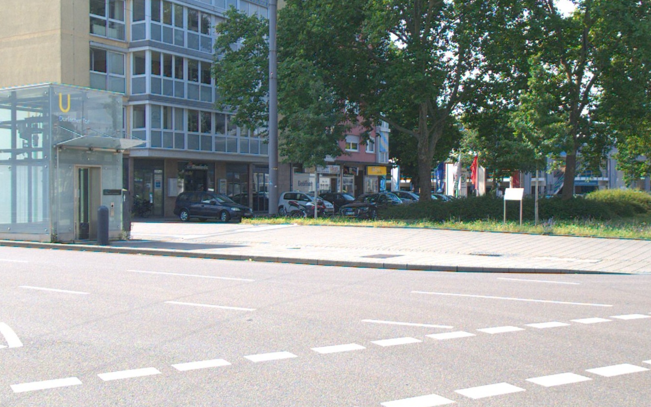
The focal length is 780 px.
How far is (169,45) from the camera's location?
141ft

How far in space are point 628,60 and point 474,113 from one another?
15.4 meters

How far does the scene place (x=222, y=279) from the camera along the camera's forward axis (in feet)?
44.0

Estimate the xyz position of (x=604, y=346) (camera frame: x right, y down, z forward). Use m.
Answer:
(2.65, 1.29, 7.50)

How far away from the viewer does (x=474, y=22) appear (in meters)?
35.0

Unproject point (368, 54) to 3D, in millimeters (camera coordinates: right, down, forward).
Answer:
(2261, -7446, 40920)

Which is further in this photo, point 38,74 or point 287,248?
point 38,74

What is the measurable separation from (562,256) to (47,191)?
14176 millimetres

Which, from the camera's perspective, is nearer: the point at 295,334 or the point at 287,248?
the point at 295,334

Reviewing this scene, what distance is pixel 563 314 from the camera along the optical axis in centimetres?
929

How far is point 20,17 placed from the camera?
40012 millimetres

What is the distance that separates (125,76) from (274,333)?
3617 cm

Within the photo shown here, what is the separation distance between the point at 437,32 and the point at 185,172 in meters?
16.7

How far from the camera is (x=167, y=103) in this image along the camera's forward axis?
42657mm

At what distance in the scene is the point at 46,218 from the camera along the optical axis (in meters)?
22.3

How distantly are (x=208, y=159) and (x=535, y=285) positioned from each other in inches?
1374

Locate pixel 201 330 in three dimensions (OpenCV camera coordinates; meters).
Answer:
(-1.33, 1.30, 8.39)

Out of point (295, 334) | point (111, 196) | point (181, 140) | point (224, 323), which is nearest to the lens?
point (295, 334)

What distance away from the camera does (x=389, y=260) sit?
16880 mm

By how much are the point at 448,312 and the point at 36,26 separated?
35325 millimetres

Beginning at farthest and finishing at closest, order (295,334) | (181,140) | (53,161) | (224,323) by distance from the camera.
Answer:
(181,140), (53,161), (224,323), (295,334)

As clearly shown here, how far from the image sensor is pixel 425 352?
739 centimetres

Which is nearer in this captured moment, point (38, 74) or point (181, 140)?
point (38, 74)
